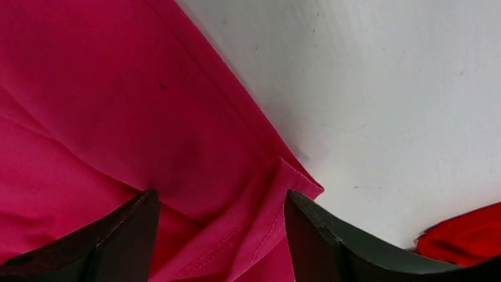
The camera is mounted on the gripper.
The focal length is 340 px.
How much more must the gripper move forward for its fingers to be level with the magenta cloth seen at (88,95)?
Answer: approx. 2 centimeters
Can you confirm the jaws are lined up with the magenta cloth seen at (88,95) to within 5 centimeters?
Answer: no
